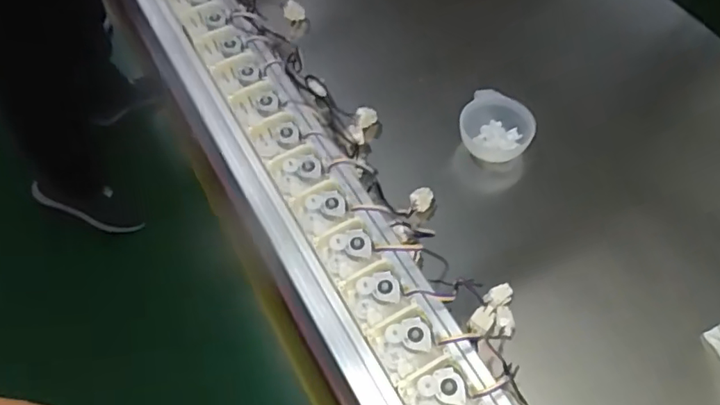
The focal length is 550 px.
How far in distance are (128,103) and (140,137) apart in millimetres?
98

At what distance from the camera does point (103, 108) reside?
1639mm

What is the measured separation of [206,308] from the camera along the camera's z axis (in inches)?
61.67

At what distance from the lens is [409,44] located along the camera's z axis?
165.7 cm

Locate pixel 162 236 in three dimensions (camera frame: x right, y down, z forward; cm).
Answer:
(-53.6, 9.4, 160.2)

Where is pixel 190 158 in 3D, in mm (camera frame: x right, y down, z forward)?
(-479, -127, 1661)

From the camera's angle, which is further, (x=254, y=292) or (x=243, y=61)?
(x=254, y=292)

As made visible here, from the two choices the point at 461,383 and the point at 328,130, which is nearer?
the point at 461,383

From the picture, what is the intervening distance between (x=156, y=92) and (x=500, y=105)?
117.1 cm

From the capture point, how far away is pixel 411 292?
1.564 ft

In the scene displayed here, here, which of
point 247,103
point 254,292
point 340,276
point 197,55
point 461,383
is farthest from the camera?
point 254,292

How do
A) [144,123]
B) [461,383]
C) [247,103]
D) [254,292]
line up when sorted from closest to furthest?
[461,383]
[247,103]
[254,292]
[144,123]

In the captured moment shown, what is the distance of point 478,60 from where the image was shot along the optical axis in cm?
176.6

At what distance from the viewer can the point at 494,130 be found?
2.481 feet

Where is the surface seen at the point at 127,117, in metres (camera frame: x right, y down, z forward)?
(-0.648, -0.239, 1.655)

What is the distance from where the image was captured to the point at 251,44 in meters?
0.644

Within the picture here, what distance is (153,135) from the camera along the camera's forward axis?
5.454ft

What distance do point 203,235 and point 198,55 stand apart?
3.358 ft

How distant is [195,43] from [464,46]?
1.186 metres

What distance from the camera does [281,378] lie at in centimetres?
147.4

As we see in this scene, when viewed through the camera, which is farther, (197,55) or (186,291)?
(186,291)

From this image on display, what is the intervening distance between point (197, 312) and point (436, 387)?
49.07 inches

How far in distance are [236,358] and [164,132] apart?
26.25 inches
